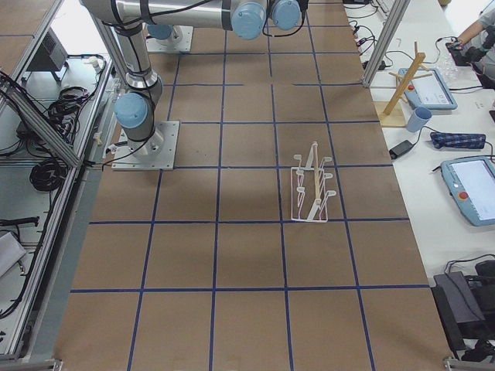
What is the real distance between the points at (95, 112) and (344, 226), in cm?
206.7
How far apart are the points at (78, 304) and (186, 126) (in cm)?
79.5
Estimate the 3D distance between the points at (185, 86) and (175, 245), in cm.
80.6
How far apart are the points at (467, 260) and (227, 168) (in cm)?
96.8
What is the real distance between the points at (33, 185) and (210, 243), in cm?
153.2
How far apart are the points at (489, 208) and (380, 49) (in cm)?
78.7
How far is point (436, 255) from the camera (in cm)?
107.3
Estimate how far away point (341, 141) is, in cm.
124.6
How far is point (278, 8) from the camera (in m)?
0.749
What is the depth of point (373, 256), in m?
0.994
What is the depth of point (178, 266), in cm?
98.5
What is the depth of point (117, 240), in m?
1.028
